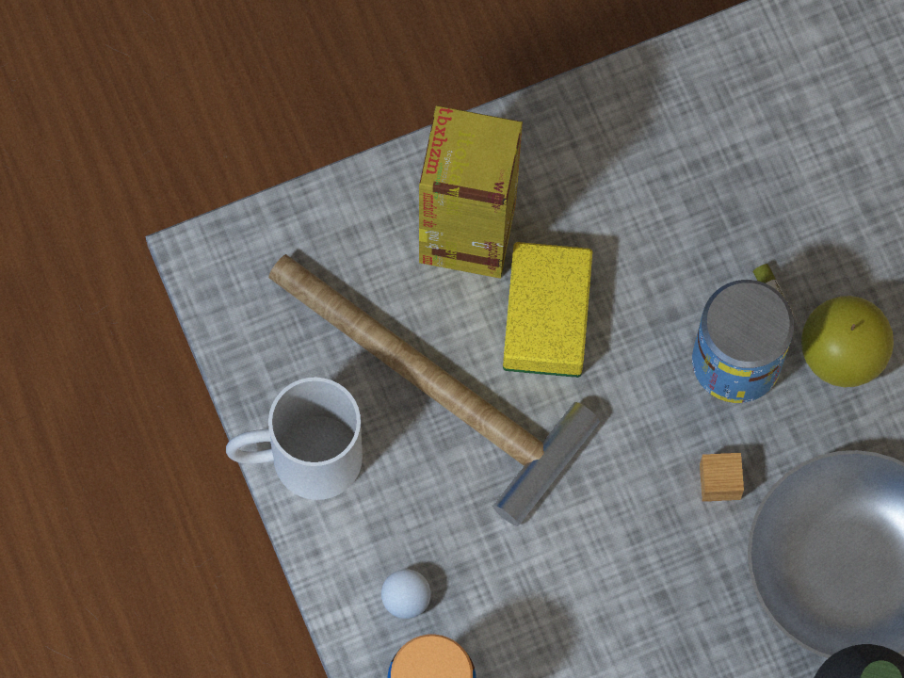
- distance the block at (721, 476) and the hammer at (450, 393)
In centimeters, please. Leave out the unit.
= 23
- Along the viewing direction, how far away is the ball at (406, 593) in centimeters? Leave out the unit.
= 287
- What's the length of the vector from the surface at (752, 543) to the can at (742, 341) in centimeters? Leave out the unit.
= 16
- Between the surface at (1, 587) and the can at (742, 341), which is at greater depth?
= surface at (1, 587)
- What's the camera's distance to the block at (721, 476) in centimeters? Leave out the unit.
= 291
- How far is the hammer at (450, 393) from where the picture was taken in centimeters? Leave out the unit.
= 293
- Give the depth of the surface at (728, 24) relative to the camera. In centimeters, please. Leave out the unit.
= 306
